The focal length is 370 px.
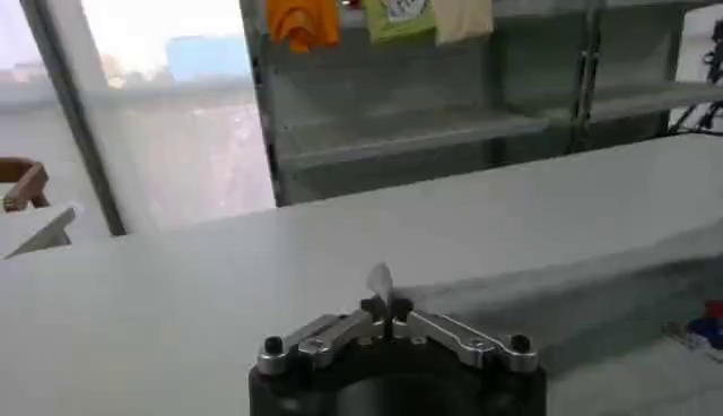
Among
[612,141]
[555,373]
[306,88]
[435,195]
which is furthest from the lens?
[612,141]

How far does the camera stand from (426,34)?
105.6 centimetres

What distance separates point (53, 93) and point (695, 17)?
2780mm

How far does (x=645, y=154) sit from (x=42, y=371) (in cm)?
86.3

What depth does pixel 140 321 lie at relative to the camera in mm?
335

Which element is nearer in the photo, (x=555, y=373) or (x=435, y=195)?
(x=555, y=373)

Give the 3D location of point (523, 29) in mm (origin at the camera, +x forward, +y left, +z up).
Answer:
(1383, -602, 683)

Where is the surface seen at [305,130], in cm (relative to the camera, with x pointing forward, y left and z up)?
(136.9, 21.0, 30.1)

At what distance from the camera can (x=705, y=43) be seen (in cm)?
180.1

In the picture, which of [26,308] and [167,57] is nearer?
[26,308]

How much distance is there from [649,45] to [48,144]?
103.01 inches

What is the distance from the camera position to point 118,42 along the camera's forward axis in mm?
1377

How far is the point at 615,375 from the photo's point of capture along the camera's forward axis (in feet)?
0.78

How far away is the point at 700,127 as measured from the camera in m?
1.98

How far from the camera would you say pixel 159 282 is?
0.40m

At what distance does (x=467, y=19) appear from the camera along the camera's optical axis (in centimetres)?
106.7

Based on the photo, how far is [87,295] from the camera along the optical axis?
0.38 m

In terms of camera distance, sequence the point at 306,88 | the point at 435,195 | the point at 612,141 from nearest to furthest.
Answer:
the point at 435,195 → the point at 306,88 → the point at 612,141

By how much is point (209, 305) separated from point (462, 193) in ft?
1.23

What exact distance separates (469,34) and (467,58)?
43.7 centimetres

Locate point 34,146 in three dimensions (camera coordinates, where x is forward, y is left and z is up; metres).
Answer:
(1.449, 1.287, 0.260)

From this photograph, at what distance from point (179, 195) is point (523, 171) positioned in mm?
1464

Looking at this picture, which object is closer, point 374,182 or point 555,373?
point 555,373
